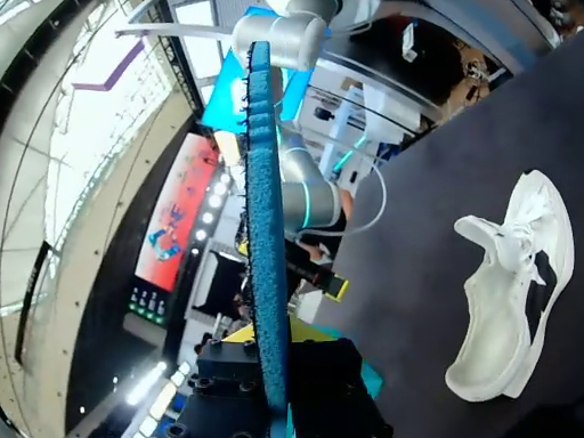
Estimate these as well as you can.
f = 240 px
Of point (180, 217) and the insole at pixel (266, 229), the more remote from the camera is point (180, 217).
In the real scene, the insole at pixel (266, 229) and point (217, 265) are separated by 6.19 m, point to point.
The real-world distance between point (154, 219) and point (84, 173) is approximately 2.36 m.
